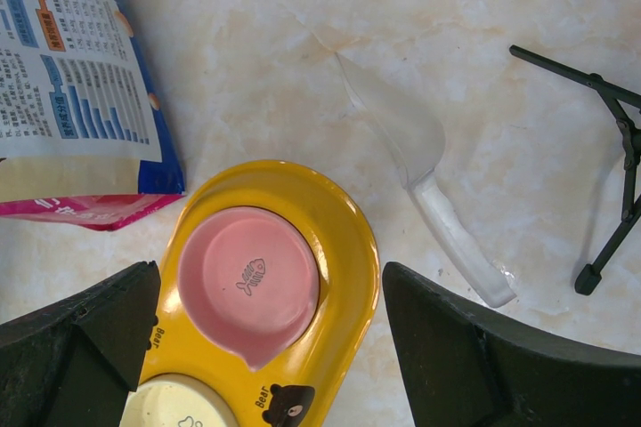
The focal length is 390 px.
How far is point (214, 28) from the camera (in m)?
0.379
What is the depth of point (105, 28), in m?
0.350
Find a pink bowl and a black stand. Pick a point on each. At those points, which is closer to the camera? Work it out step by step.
Pink bowl: pixel (247, 266), depth ≈ 35.6 cm
Black stand: pixel (637, 142), depth ≈ 25.7 cm
Depths: 25.7 < 35.6
Answer: black stand
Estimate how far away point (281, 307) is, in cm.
34.5
